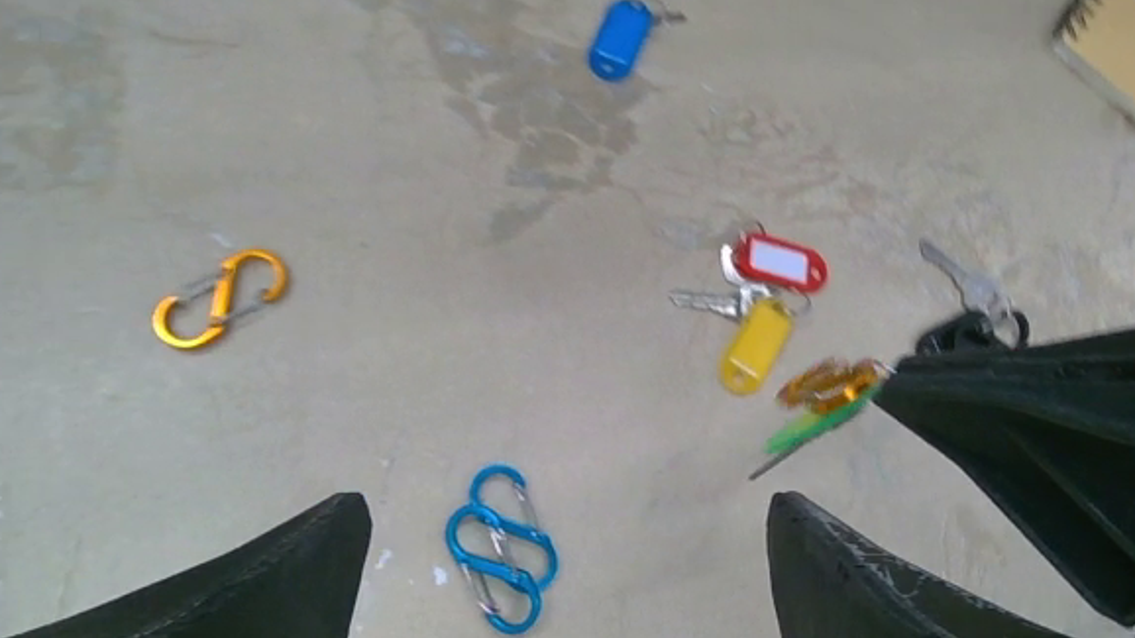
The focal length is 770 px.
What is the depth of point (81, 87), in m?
0.30
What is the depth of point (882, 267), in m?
0.38
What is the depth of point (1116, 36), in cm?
45.3
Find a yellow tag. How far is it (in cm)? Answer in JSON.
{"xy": [758, 344], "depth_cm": 34.5}
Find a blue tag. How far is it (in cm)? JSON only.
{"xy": [627, 26], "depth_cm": 36.9}
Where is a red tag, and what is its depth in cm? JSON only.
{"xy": [766, 258], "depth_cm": 35.8}
